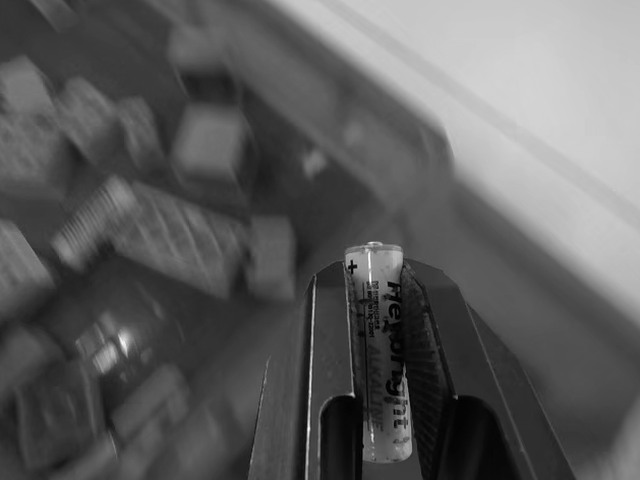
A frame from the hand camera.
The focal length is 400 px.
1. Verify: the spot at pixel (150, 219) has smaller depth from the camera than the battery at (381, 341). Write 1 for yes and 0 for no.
0
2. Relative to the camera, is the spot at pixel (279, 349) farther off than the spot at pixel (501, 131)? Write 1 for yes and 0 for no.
0
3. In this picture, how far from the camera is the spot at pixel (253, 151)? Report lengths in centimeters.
22cm.
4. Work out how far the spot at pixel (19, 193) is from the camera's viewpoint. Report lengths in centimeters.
21cm.
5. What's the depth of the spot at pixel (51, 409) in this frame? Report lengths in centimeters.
17cm.
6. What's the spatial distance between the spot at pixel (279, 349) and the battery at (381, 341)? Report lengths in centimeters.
3cm.
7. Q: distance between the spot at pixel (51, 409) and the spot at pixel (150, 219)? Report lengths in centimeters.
9cm.
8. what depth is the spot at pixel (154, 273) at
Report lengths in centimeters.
19cm.
